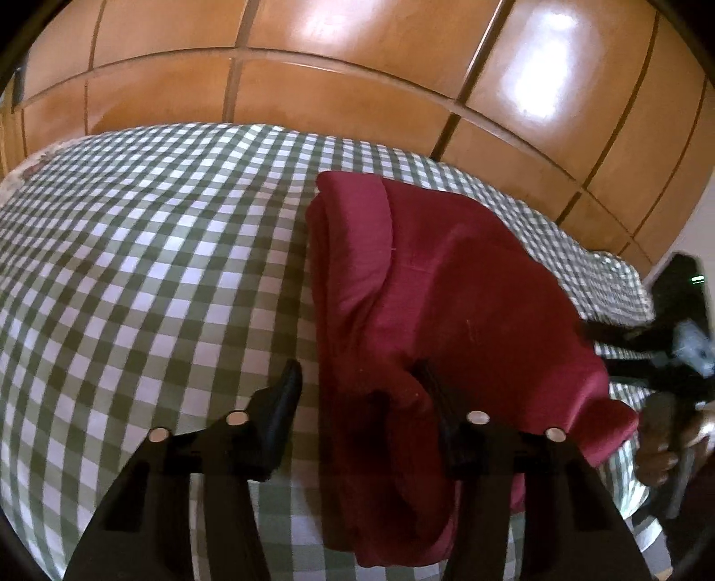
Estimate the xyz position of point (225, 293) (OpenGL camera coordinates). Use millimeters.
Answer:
(-86, 3, -167)

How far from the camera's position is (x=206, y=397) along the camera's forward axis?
0.399 ft

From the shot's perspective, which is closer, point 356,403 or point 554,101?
point 356,403

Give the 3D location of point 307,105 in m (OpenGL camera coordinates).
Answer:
(-0.085, 0.328, -0.379)

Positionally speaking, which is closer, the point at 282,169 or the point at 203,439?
the point at 203,439

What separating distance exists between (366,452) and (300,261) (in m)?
0.14

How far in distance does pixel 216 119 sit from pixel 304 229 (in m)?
0.37

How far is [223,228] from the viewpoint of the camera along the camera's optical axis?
205mm

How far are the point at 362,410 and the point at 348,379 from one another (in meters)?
0.01

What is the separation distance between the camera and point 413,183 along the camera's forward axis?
0.36 meters

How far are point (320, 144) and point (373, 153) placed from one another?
0.283 feet

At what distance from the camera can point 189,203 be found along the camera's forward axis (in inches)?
8.38

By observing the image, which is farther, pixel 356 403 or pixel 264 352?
pixel 264 352

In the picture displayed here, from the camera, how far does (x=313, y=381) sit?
5.81 inches

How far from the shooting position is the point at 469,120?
391mm

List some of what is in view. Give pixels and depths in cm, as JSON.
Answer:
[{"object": "bed", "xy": [134, 250], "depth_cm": 16.1}]

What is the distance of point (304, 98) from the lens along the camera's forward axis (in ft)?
1.21

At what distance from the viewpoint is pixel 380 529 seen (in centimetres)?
9.2
